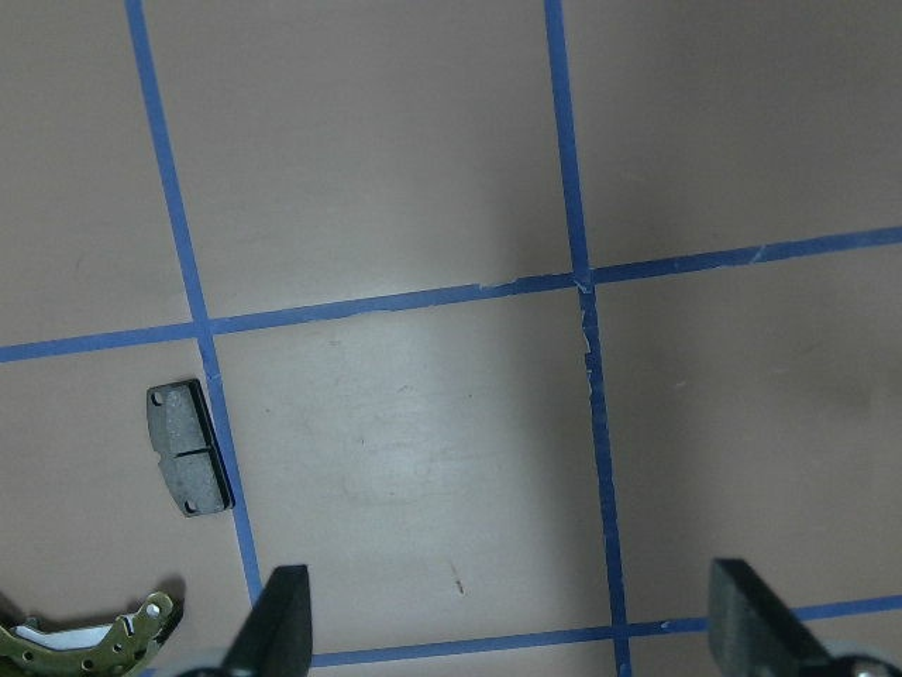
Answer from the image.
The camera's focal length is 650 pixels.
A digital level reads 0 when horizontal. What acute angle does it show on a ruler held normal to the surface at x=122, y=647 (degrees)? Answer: 74 degrees
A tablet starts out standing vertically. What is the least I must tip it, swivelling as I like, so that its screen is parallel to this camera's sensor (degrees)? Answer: 79 degrees
